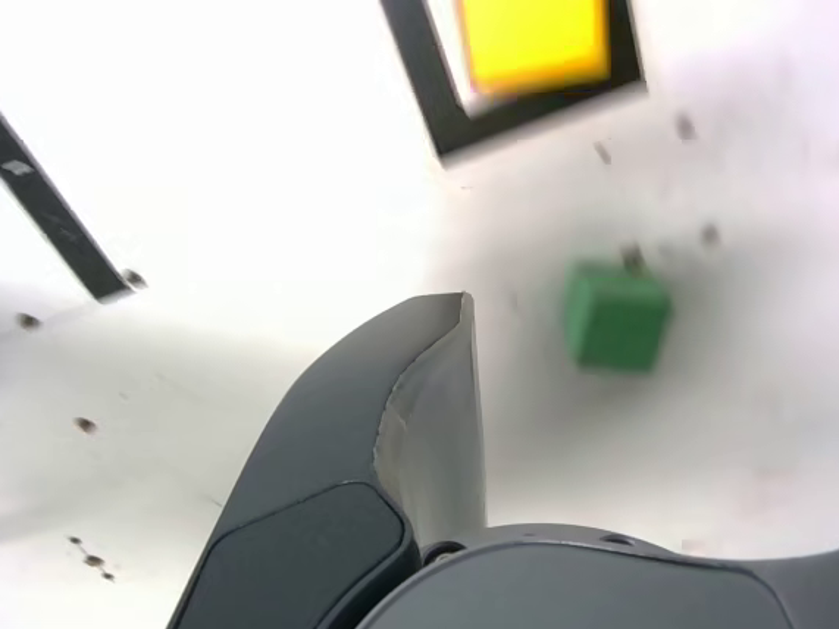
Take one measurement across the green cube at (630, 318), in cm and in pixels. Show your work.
Actual size ≈ 5.0 cm
Edge pixels: (566, 313), (666, 322)
Size in the image = √((666 - 566)² + (322 - 313)²) = 100 px
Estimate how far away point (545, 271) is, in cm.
29.4
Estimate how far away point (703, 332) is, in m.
0.316
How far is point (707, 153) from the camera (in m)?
0.268
